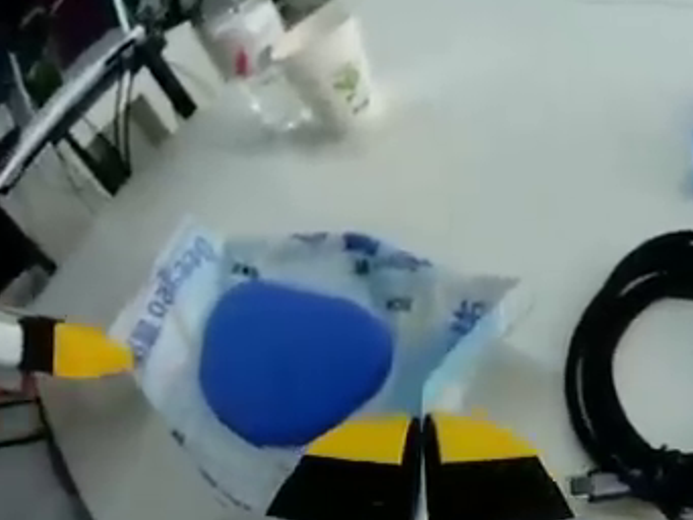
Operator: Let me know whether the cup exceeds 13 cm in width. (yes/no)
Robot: no
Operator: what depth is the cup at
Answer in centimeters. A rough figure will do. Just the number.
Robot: 28
